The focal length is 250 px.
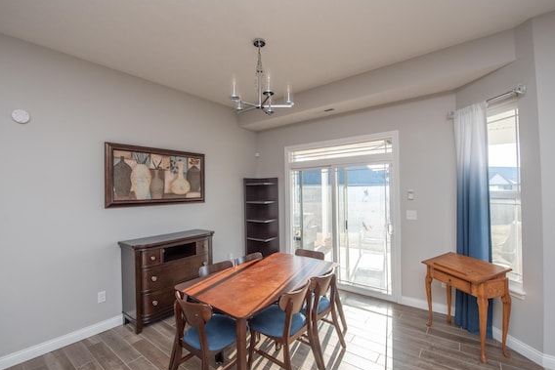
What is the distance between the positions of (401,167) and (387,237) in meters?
0.97

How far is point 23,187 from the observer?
2289mm

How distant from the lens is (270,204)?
14.7 feet

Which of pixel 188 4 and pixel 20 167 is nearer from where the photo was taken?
pixel 188 4

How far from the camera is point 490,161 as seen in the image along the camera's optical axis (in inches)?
101

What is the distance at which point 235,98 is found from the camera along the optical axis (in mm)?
1948

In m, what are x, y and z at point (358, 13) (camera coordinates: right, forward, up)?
(0.66, 2.02, 1.40)

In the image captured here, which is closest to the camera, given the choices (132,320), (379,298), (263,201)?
(132,320)

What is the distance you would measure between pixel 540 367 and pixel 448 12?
301cm

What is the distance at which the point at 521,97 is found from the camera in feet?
7.33

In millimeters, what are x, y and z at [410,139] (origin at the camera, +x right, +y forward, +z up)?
(1718, 3193, 590)

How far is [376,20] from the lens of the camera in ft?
6.94

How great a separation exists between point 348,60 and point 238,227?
3.10 m

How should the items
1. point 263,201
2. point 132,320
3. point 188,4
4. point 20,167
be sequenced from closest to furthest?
point 188,4 → point 20,167 → point 132,320 → point 263,201

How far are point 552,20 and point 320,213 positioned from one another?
3152 millimetres

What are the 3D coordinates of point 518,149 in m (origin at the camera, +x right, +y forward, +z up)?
(2.27, 2.33, 0.33)

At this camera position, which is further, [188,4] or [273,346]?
[273,346]

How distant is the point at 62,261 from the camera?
249 centimetres

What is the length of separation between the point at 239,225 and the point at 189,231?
1131mm

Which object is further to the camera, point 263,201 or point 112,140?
point 263,201

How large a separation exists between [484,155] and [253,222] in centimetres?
336

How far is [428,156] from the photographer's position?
10.1 feet

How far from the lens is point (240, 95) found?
144 inches
